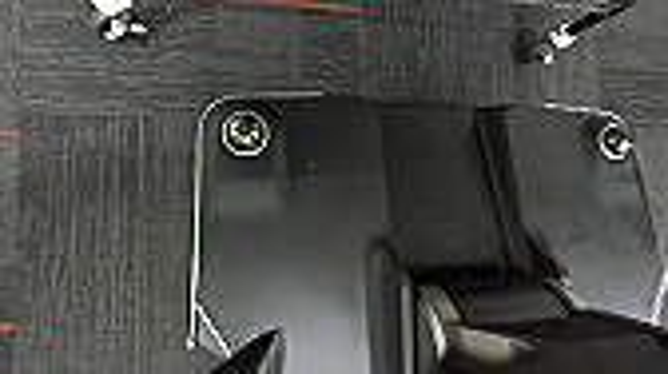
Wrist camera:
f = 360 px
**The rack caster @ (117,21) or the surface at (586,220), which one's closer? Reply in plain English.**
Between the surface at (586,220) and the rack caster @ (117,21), the one closer to the camera is the surface at (586,220).

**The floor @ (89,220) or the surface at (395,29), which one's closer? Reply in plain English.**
Between the surface at (395,29) and the floor @ (89,220), the one closer to the camera is the floor @ (89,220).

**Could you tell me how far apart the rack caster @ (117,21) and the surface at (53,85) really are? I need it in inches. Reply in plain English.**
The 3D distance between the rack caster @ (117,21) and the surface at (53,85) comes to 6.6 in.

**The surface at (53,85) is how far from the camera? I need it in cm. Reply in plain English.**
The z-distance from the camera to the surface at (53,85) is 62.8 cm.

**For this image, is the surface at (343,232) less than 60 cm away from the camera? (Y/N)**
Y

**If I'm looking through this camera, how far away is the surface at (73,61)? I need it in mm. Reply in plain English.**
The distance from the camera to the surface at (73,61) is 637 mm.

